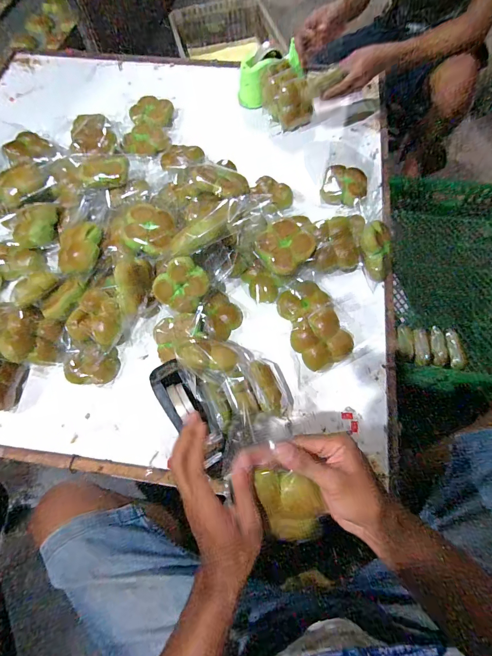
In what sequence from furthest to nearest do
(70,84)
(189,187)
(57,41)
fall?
(57,41) > (70,84) > (189,187)

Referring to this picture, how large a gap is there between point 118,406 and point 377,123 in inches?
38.36

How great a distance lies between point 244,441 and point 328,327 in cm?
26.7

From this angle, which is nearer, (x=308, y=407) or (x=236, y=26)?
(x=308, y=407)

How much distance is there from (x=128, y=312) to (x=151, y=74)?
2.892 feet

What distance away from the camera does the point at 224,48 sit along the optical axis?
1.489 meters

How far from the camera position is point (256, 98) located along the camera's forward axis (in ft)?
3.145

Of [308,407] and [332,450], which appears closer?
[332,450]

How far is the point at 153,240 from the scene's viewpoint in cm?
69.3

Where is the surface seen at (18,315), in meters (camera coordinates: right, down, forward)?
(-0.448, -0.024, 0.664)

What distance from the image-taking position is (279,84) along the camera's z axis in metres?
0.890

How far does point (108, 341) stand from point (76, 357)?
0.068 metres

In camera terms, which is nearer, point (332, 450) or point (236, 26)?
point (332, 450)

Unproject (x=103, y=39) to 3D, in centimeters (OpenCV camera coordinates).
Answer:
(-54.6, -110.2, 128.9)

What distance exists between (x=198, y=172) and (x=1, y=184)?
454mm

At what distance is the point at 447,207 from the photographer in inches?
37.75

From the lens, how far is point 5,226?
0.811 metres

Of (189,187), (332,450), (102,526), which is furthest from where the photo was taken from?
(189,187)

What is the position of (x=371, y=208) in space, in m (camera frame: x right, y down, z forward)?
(0.286, -0.273, 0.767)

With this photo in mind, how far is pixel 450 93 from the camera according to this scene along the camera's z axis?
867mm

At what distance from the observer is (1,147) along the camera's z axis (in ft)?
2.811

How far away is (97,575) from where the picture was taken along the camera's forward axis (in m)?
0.454

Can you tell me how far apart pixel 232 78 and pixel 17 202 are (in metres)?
0.754
